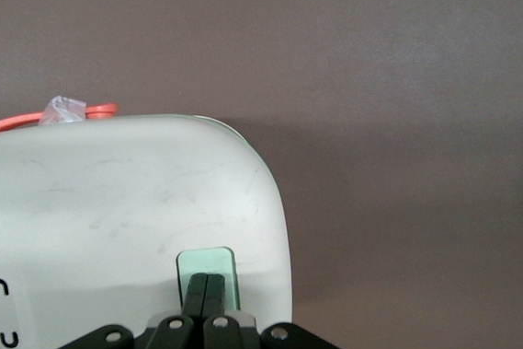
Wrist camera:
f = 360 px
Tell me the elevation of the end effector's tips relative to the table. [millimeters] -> 183 millimetres.
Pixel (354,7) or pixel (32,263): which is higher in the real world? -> Pixel (32,263).
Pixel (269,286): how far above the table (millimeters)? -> 179 millimetres.
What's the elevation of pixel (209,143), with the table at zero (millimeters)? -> 174 millimetres.
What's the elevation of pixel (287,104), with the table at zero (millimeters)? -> 0 millimetres.
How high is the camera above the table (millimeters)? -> 328 millimetres.
